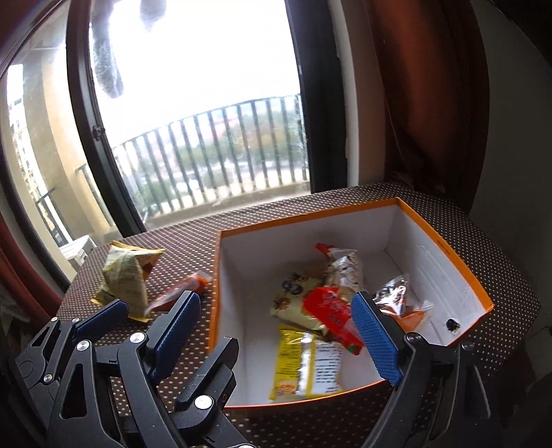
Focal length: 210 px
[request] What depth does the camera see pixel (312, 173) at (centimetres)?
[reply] Around 71.2 centimetres
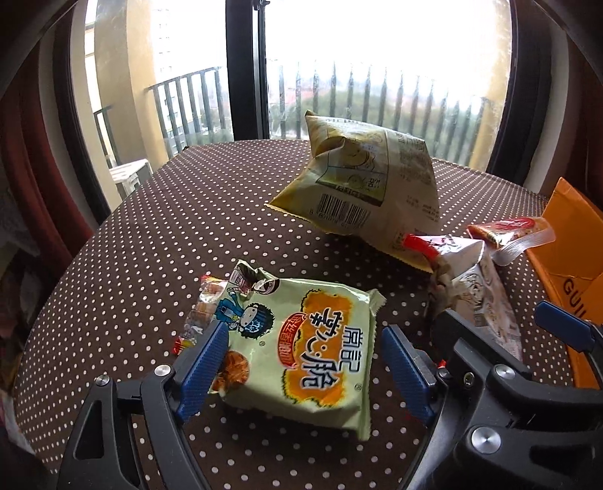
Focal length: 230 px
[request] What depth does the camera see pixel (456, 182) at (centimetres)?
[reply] Around 30.8 centimetres
